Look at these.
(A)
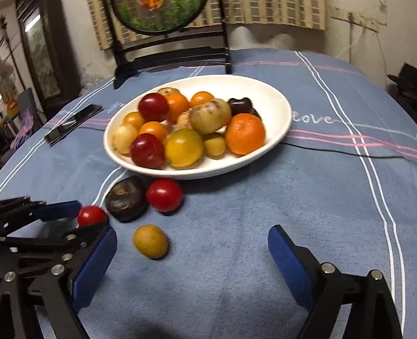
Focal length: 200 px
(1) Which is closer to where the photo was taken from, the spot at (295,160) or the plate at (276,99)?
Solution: The spot at (295,160) is closest.
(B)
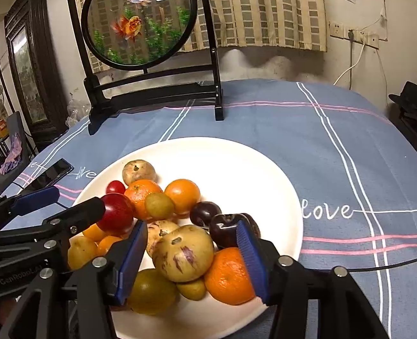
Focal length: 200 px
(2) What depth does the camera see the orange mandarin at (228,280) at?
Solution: About 11.8 centimetres from the camera.
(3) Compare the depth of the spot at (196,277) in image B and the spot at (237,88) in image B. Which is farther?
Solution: The spot at (237,88) in image B, by depth.
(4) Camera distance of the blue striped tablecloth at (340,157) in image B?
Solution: Roughly 24.6 centimetres.
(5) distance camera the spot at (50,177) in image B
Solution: 30.3 centimetres or so.
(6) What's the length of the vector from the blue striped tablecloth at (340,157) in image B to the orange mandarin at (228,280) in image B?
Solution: ~24.3 centimetres
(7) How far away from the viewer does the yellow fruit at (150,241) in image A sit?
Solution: Somewhere near 13.4 centimetres.
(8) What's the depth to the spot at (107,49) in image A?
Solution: About 112.9 centimetres.
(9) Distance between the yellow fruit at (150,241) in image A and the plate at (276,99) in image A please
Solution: 24.1 centimetres or so.
